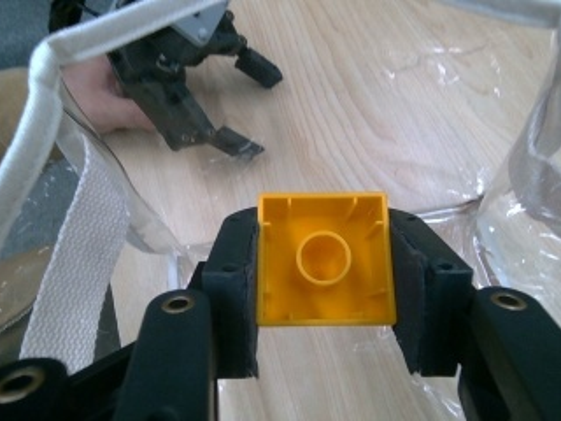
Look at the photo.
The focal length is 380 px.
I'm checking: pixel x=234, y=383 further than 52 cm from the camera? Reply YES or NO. NO
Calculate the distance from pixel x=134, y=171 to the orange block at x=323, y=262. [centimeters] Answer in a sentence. That's roughly 27 cm.
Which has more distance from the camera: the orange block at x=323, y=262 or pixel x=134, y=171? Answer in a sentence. Pixel x=134, y=171 sits farther back.
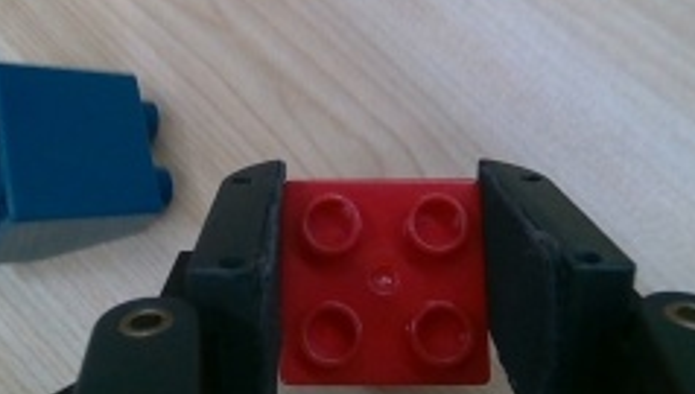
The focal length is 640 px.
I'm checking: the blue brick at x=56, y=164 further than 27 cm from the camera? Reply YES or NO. NO
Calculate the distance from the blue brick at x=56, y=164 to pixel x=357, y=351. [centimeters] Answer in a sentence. That's roughly 7 cm.
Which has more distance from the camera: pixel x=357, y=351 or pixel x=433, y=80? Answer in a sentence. Pixel x=433, y=80 sits farther back.
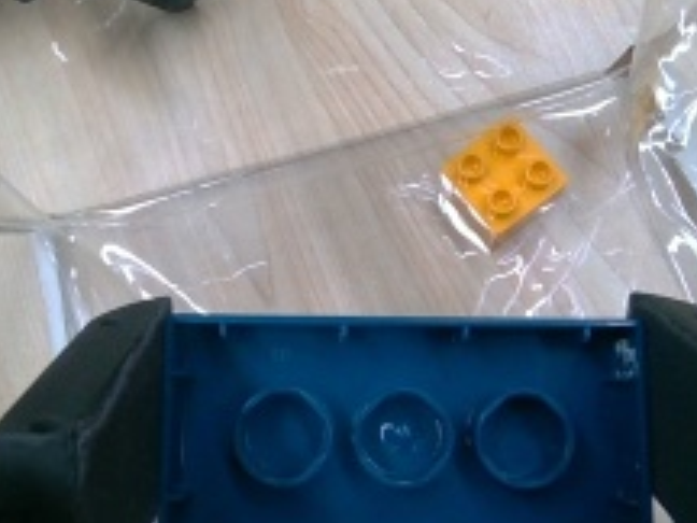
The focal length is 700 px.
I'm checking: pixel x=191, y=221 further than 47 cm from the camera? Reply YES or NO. NO
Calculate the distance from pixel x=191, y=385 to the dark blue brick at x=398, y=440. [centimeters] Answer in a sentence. That's roughly 3 cm.
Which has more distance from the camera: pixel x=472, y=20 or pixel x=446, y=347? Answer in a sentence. Pixel x=472, y=20 sits farther back.
